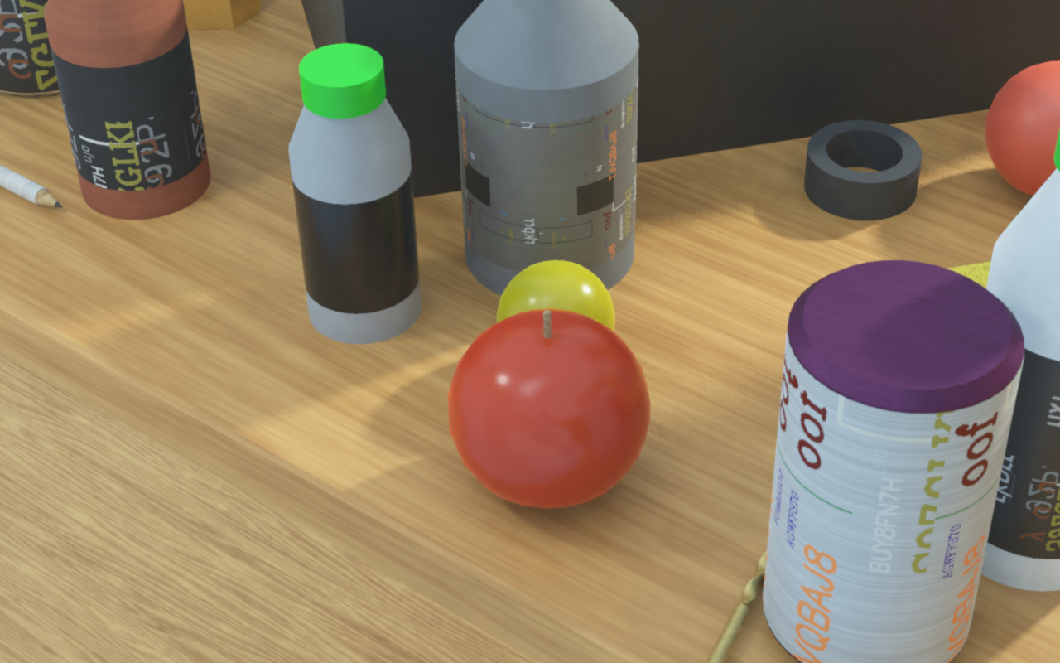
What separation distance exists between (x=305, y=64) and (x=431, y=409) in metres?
0.133

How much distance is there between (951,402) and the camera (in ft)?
1.595

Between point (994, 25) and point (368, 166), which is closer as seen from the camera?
point (368, 166)

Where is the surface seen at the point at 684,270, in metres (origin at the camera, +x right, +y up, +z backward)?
(0.062, 0.025, -0.730)

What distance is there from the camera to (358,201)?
65.6 cm

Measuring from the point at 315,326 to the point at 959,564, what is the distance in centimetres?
28.1

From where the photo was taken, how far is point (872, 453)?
499 millimetres

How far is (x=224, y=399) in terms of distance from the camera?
674 millimetres

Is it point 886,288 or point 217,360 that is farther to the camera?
point 217,360

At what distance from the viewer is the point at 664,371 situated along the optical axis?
26.83 inches

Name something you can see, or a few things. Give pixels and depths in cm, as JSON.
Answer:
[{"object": "can", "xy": [888, 462], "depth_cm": 49.9}]

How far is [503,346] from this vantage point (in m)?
0.598

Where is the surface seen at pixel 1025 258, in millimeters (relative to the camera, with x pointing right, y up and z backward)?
(145, 21, -529)

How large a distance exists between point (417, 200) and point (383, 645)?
2.859 ft

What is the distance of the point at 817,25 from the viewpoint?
2.519ft

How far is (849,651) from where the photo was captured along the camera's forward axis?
1.804ft

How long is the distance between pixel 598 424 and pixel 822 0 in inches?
10.30
